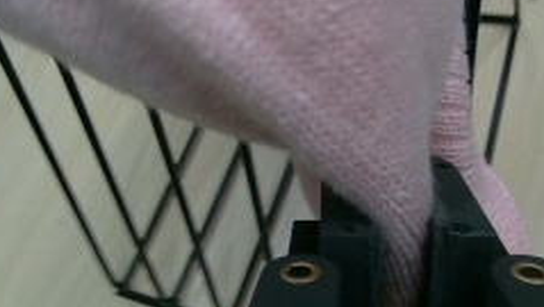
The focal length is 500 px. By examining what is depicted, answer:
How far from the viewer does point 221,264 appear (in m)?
0.246

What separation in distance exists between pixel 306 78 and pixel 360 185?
0.066ft

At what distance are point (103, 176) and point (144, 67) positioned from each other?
0.234 metres

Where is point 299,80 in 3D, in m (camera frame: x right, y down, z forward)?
(0.005, -0.011, 0.078)

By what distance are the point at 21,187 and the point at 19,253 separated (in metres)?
0.044

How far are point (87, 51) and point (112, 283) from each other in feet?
0.655

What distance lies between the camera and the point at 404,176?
8.3 centimetres

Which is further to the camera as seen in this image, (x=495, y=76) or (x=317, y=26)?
(x=495, y=76)

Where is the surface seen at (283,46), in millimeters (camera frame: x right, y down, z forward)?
(2, -16, 76)

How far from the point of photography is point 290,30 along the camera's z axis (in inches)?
2.95

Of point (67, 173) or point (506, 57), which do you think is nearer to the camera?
point (506, 57)

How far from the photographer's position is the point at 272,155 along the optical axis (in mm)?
265

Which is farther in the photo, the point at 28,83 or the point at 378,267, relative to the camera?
the point at 28,83

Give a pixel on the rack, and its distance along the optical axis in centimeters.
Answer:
(167, 221), 27.0 centimeters

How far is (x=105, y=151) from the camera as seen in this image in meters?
0.310

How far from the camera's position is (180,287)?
0.247 meters

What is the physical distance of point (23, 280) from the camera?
0.286 metres

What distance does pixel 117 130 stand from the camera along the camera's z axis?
12.42 inches

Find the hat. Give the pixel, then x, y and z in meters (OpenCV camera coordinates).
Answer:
(235, 28), at (-0.005, -0.018, 0.075)
